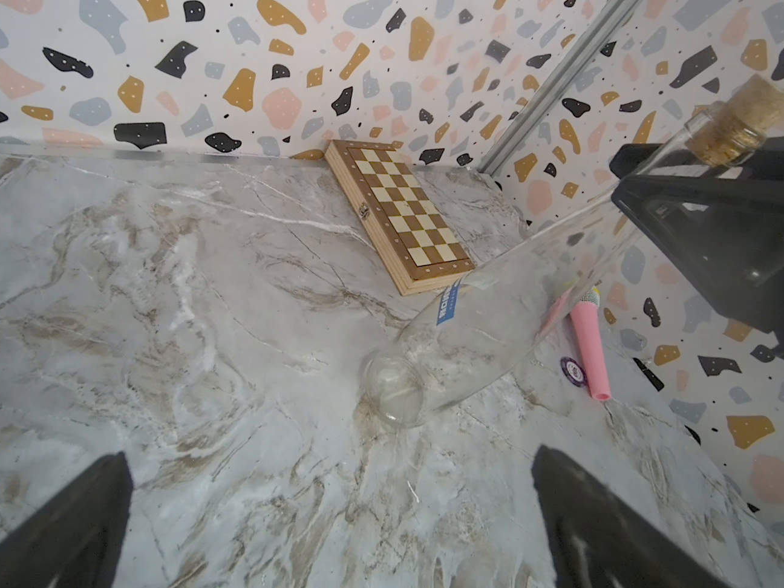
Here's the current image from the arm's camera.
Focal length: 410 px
How far ahead of the fingertips is the cork, measured along the gripper's pointing direction?
a. 19 cm
b. 12 cm
b
Relative to the gripper's current aim, how far over and up or down is the cork?
a. right 19 cm, down 6 cm
b. left 19 cm, up 6 cm
c. left 19 cm, down 6 cm
d. right 19 cm, up 6 cm
d
Gripper needs to go left or right to reach the wooden chessboard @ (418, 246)?
a. left
b. right
b
Is the wooden chessboard still farther away than 99 cm along the line the tool tip is pointing?
a. No
b. Yes
a
